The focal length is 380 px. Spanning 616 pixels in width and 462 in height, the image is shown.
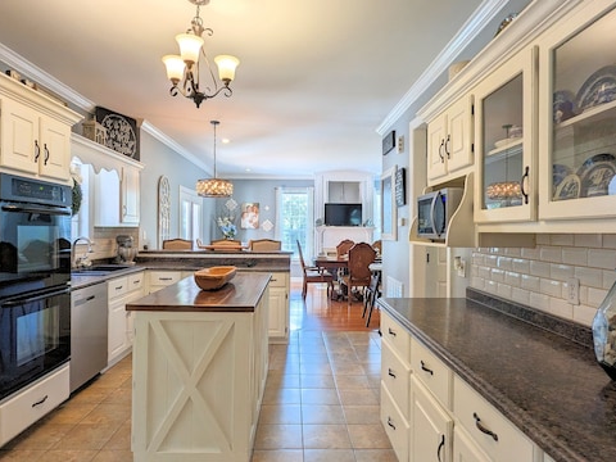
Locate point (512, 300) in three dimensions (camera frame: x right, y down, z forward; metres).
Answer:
(1.04, 0.35, 1.95)

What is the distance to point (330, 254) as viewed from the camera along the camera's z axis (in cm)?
822

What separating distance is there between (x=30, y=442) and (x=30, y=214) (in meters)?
1.35

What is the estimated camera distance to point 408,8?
2418 mm

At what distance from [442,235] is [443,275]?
1.64 meters

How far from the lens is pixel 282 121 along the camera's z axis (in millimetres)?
5077

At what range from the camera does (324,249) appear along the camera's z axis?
30.5 ft

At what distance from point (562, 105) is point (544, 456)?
1063 millimetres

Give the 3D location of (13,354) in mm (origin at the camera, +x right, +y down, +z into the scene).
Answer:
(-1637, 688, 2132)

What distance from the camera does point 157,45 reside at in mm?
2936

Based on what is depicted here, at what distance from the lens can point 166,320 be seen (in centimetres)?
198

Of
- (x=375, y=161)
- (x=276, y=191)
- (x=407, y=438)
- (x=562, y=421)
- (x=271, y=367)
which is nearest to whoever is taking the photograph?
(x=562, y=421)

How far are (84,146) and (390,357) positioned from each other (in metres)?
3.34

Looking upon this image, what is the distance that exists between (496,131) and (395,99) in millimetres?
2708

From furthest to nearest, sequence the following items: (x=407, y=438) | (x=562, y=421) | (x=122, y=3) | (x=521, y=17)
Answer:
(x=122, y=3), (x=407, y=438), (x=521, y=17), (x=562, y=421)

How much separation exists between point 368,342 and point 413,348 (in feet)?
8.84

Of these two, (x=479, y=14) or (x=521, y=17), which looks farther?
(x=479, y=14)

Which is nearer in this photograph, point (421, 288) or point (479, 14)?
point (479, 14)

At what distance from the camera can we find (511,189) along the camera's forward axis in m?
1.55

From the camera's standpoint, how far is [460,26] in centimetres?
263

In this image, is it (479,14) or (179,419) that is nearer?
(179,419)

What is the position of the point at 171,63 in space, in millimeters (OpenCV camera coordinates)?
(-871, -1068, 2446)

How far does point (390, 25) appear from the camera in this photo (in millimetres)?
2625
